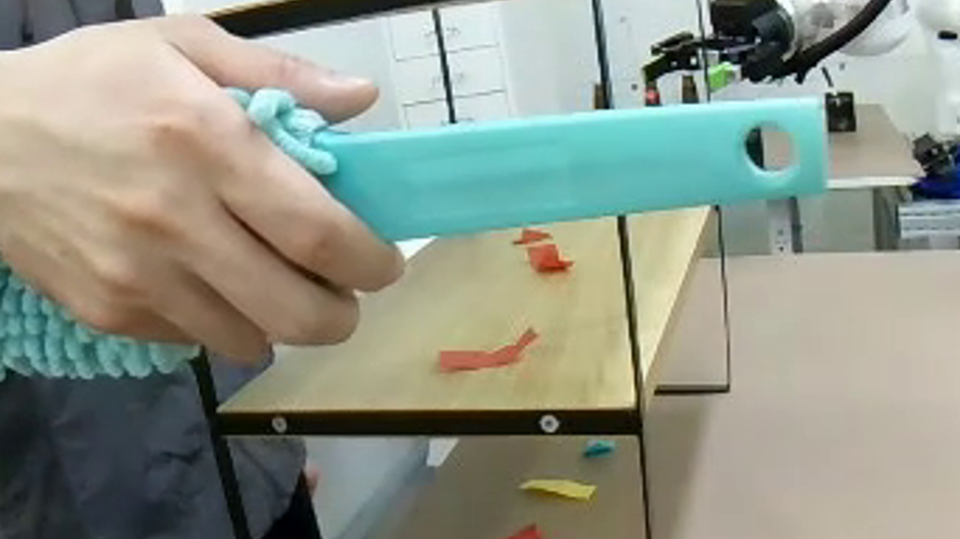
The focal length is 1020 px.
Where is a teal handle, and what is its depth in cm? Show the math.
Position in the image: (568, 167)
Opposite edges: (330, 189), (825, 150)
Size in the image = √((825 - 330)² + (189 - 150)²) = 497 px
Real size ≈ 13.3 cm
Distance from the camera = focal length × real size / size in the image = 1020 × 13.3 / 497 = 27.3 cm
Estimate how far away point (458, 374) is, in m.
0.464
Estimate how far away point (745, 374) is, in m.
0.818
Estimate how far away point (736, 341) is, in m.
0.892
